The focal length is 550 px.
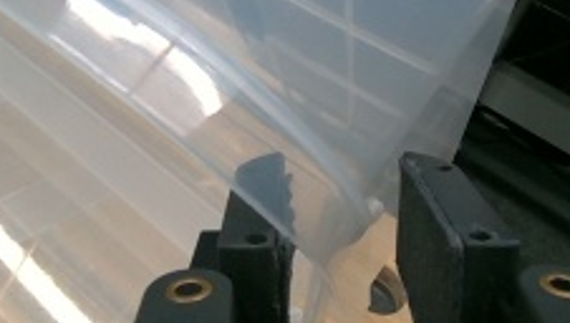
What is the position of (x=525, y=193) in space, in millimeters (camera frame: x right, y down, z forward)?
(778, 102, 1749)

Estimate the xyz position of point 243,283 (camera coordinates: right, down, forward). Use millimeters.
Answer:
(-6, 17, 78)

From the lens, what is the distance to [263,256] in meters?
0.078

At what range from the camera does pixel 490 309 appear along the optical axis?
74 mm

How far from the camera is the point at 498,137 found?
197.3 centimetres

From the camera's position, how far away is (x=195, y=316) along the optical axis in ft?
0.216

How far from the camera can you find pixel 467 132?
194.5cm

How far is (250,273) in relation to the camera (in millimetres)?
78

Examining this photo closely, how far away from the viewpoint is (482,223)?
0.258 ft

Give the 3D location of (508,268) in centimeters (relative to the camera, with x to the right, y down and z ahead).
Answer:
(3.0, 1.4, 7.3)

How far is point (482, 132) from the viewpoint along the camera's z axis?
1976mm

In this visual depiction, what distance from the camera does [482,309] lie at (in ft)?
0.244
